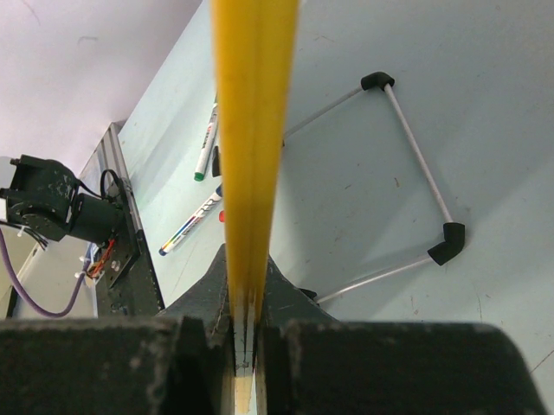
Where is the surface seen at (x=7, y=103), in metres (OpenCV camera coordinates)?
(-0.498, -0.193, 0.646)

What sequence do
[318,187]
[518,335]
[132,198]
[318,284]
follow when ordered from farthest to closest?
[132,198]
[318,187]
[318,284]
[518,335]

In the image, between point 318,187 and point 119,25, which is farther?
point 119,25

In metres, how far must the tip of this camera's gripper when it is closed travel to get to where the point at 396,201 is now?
0.13

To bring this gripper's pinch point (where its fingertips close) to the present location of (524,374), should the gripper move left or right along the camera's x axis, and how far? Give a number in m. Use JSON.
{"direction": "right", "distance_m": 0.034}

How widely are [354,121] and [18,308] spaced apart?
0.82m

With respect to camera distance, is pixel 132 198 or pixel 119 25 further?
pixel 119 25

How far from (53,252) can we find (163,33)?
0.49 metres

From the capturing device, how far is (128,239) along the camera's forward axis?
1.570 feet

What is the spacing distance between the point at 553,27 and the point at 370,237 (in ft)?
0.52

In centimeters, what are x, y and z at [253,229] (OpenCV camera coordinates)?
(-0.4, 0.4, 6.9)

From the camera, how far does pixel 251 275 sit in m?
0.08

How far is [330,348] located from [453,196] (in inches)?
8.48

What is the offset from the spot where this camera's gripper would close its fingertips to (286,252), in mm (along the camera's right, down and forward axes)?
(20, 17, 145)

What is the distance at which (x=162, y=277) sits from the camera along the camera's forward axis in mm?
408

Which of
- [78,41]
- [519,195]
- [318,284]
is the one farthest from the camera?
[78,41]

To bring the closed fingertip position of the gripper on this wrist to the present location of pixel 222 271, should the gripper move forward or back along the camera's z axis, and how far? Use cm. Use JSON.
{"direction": "back", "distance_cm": 4.2}

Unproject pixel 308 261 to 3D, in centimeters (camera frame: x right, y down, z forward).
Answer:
(2.3, 4.0, 27.6)

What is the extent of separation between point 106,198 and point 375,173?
46.9cm

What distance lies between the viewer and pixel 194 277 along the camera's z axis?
0.37 meters

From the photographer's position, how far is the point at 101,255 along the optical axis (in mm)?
516

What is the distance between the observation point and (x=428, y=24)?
283 mm

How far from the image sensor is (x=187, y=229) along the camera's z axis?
0.40 m

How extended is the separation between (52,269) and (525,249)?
2.470ft

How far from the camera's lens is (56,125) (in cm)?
70.6

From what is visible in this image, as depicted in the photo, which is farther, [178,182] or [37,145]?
[37,145]

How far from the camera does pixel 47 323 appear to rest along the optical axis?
0.03 meters
